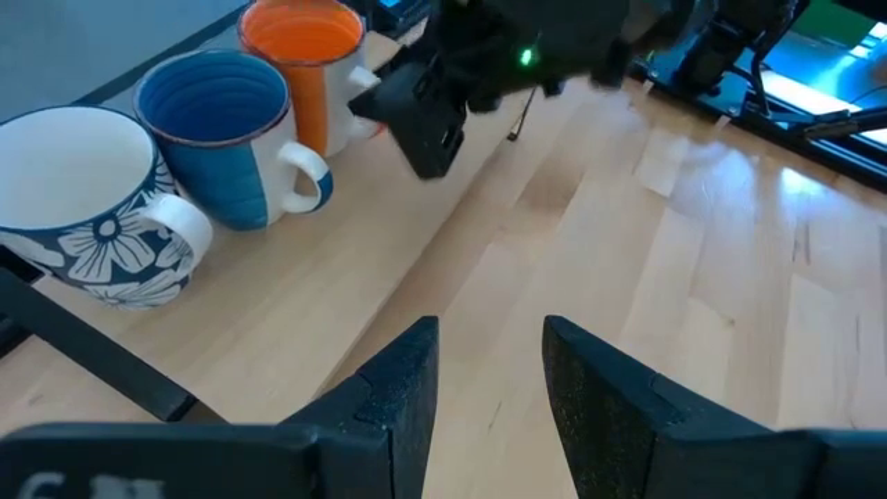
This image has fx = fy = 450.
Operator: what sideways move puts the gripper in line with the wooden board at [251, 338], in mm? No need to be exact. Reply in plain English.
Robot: 140 mm left, approximately.
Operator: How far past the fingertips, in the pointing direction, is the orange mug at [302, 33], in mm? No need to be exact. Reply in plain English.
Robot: Approx. 277 mm.
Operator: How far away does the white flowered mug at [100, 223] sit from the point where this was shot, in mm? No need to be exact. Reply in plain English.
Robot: I'd estimate 212 mm.
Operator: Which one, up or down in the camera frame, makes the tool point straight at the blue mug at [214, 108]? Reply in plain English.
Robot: Up, in the image.
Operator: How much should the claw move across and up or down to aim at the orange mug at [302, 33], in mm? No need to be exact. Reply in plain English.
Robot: Roughly 121 mm left and 97 mm up.
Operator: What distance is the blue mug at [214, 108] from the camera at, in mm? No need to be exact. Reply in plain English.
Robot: I'd estimate 305 mm.
